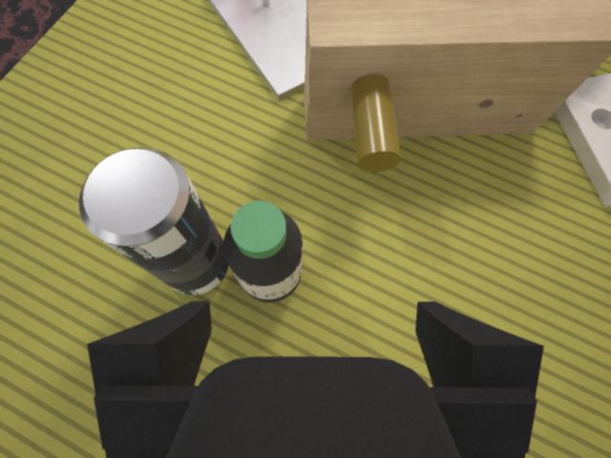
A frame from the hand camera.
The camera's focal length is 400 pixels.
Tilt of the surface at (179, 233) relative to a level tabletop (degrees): 90
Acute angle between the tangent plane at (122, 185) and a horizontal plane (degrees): 0
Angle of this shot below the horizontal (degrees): 70
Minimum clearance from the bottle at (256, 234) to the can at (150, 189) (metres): 0.007
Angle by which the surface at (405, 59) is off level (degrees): 90
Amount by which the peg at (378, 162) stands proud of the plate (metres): 0.062
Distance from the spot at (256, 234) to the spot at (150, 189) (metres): 0.058
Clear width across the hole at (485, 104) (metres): 0.011
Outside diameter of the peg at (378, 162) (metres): 0.029
